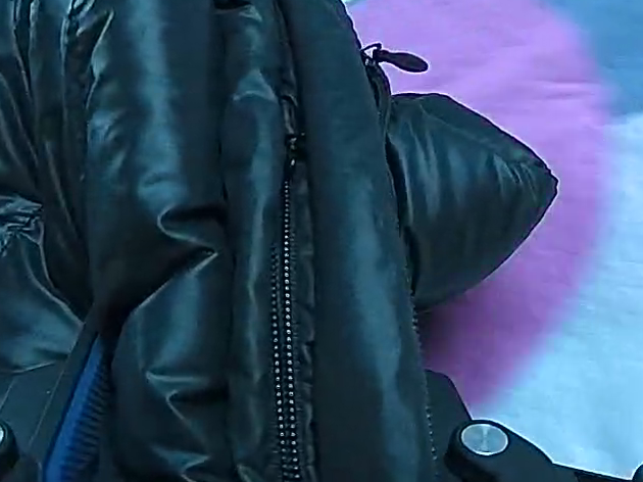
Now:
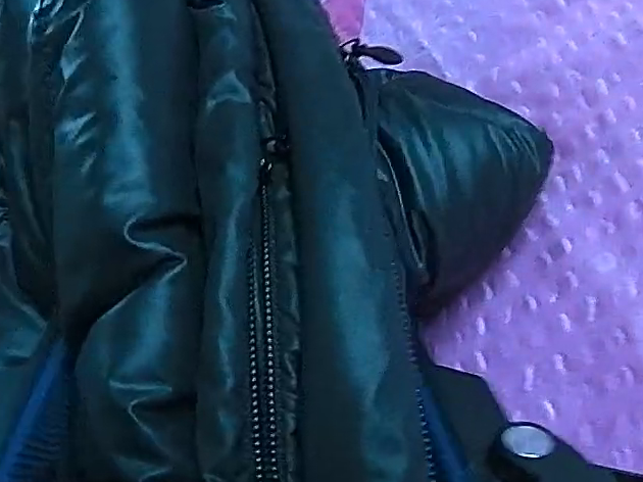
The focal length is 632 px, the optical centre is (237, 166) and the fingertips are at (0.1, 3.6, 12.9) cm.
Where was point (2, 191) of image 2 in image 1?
[35, 186]
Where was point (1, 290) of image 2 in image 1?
[33, 284]
